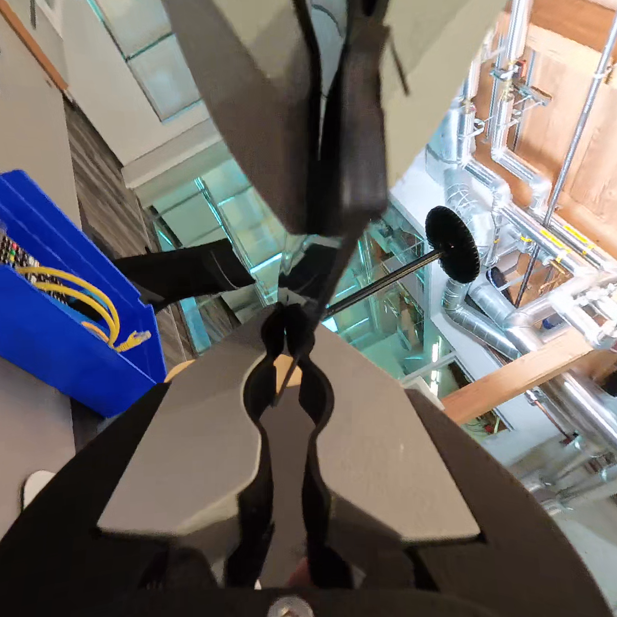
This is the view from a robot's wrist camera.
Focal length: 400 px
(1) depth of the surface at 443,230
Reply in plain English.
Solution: The camera is 2.01 m from the surface at 443,230.
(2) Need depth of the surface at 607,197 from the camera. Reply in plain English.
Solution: About 3.10 m.
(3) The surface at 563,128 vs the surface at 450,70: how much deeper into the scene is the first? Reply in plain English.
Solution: It's 3.13 m deeper.
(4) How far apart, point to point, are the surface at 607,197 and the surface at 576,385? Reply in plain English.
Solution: About 1.40 m.
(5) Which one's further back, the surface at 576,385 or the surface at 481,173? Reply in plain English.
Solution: The surface at 481,173 sits farther back.
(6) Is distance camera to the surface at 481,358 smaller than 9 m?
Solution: Yes.
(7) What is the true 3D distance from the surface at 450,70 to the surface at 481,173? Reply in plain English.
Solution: Best guess: 3.56 m.
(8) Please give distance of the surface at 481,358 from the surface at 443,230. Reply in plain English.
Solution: I get 2.54 m.
